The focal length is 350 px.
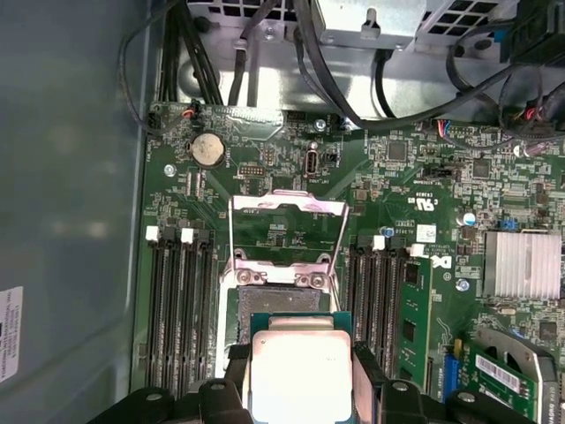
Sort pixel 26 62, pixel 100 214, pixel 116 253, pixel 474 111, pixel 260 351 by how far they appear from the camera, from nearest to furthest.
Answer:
pixel 26 62 < pixel 260 351 < pixel 100 214 < pixel 116 253 < pixel 474 111

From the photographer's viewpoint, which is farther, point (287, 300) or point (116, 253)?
point (287, 300)

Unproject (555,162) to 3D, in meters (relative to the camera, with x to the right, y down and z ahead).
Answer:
(0.187, -0.036, 0.235)

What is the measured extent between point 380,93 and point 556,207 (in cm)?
14.2

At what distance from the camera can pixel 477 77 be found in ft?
0.818

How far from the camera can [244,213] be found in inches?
8.84

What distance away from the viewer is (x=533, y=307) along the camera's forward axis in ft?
0.762

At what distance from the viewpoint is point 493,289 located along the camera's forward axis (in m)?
0.221

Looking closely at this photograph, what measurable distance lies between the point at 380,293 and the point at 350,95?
13.6 cm

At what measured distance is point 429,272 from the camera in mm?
197

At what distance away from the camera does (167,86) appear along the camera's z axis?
238 millimetres

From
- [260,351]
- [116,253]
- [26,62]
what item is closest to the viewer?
[26,62]

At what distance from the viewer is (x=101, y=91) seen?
0.542 ft

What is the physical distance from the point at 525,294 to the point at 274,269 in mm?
159

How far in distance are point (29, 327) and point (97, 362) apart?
66 mm

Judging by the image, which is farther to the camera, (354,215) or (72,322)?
(354,215)

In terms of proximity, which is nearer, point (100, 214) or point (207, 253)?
point (100, 214)

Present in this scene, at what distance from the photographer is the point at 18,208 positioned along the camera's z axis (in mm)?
114

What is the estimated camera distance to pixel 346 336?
0.151 metres

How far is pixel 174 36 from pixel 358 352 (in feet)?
0.747

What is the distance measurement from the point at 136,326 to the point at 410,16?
0.734 feet

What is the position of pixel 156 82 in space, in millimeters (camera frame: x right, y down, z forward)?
(-83, -89, 234)

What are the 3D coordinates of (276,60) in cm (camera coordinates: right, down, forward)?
(-0.3, -10.8, 24.2)
